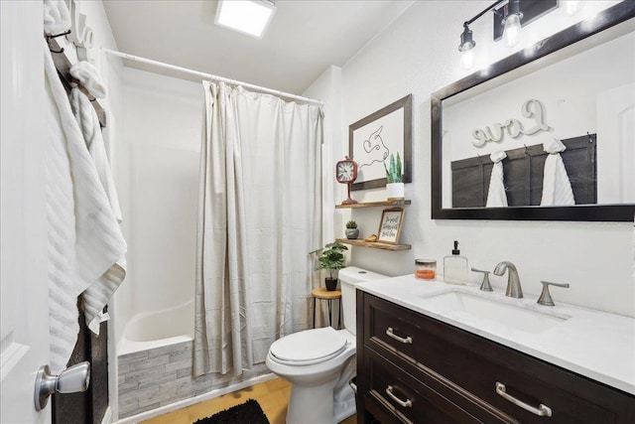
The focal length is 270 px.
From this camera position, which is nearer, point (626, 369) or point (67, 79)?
point (626, 369)

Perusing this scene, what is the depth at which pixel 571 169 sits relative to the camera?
0.96 metres

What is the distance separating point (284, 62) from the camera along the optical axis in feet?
7.09

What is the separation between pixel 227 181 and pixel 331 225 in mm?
920

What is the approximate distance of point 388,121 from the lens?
5.81 ft

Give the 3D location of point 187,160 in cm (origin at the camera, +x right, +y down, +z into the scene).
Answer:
(-122, -48, 251)

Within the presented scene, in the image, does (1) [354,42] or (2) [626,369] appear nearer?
(2) [626,369]

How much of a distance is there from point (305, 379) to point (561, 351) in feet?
3.69

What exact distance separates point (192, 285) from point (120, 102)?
5.47 feet

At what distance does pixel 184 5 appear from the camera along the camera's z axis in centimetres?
157

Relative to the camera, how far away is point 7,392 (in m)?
0.33

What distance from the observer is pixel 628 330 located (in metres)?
0.76

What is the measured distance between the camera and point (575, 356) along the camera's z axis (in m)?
0.63

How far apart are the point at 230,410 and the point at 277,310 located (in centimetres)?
66

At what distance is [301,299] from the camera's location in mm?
2133

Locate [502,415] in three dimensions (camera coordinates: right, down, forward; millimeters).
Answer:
(503, 553, 729)

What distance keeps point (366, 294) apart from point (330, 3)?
165 centimetres

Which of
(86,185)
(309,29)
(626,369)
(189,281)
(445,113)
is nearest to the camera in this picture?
(626,369)

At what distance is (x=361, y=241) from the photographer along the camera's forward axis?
181 centimetres

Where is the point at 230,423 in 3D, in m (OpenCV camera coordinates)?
(-0.51, 1.23, 1.56)

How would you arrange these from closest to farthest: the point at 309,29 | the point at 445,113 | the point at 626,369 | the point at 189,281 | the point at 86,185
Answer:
the point at 626,369 → the point at 86,185 → the point at 445,113 → the point at 309,29 → the point at 189,281

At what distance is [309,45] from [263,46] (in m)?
0.33

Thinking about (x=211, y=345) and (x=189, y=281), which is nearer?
(x=211, y=345)
